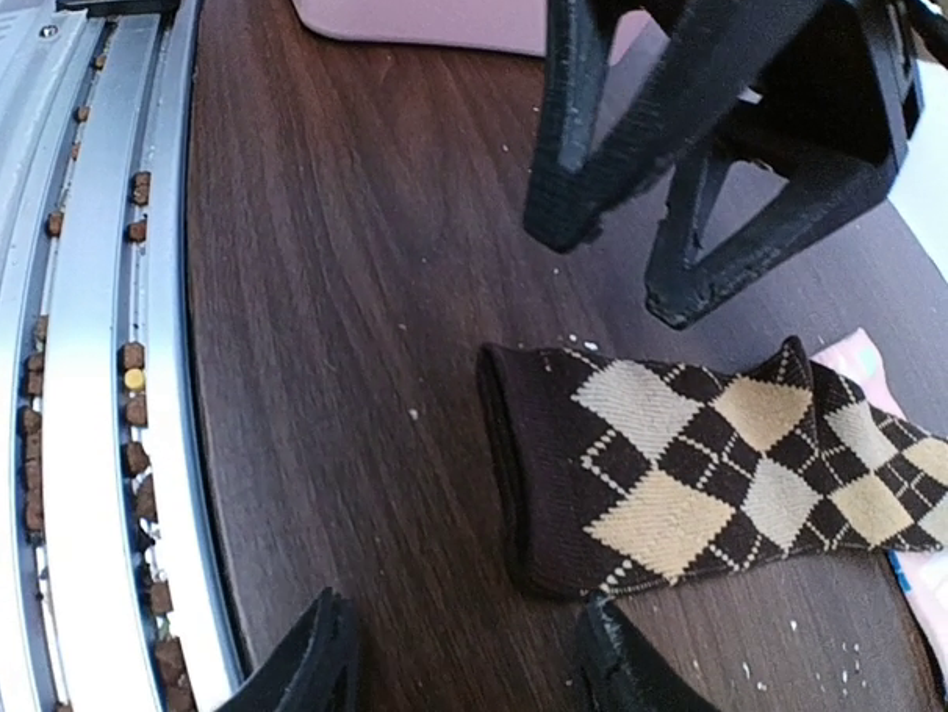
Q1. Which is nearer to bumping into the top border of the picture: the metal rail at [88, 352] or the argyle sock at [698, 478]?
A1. the metal rail

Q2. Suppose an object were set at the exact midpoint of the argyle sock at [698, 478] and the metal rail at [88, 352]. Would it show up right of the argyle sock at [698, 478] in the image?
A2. no

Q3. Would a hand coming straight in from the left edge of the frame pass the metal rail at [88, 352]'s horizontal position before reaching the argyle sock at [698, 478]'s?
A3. yes

